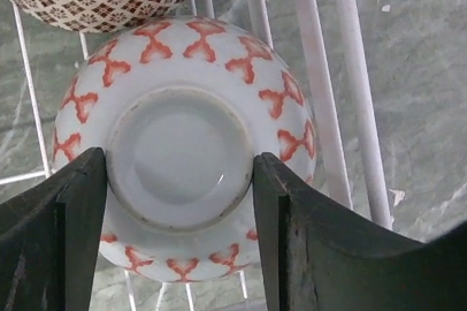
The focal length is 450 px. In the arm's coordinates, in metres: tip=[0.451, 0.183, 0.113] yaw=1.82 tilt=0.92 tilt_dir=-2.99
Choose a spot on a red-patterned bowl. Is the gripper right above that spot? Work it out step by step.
Red-patterned bowl: pixel (183, 98)
Where the gripper would land: (189, 157)
Error right in the picture ≈ -0.002 m
Error up in the picture ≈ 0.019 m
Picture right, in the arm's axes = (cos(yaw), sin(yaw)) = (cos(1.82), sin(1.82)) = (-0.247, 0.969)
Picture up, in the arm's axes = (-sin(yaw), cos(yaw)) = (-0.969, -0.247)
Move = error right × picture right + error up × picture up = -0.002 × (-0.247, 0.969) + 0.019 × (-0.969, -0.247) = (-0.018, -0.007) m
Target = tip + move = (0.451, 0.183) + (-0.018, -0.007) = (0.433, 0.176) m
Length of the move = √((-0.018)² + (-0.007)²) = 0.019 m
Lined up (within 0.02 m)? 0.019 < 0.02, so yes
